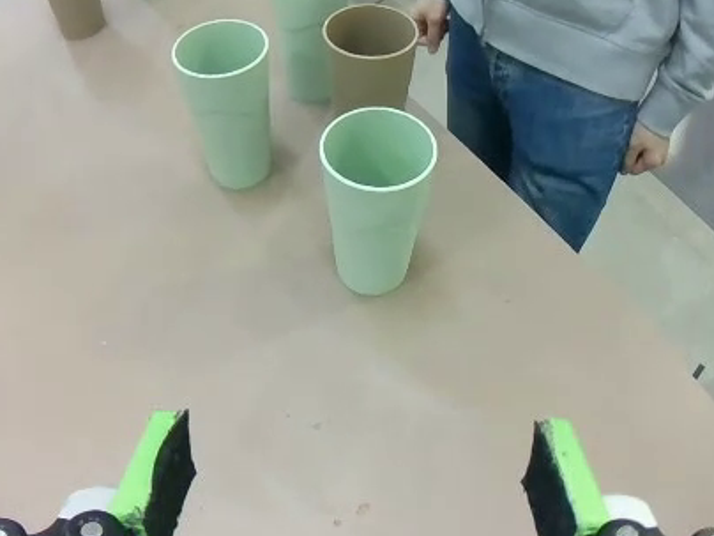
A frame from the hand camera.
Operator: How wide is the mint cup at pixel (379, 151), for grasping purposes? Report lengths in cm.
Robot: about 7.5 cm
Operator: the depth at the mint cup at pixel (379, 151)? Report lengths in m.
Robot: about 0.517 m
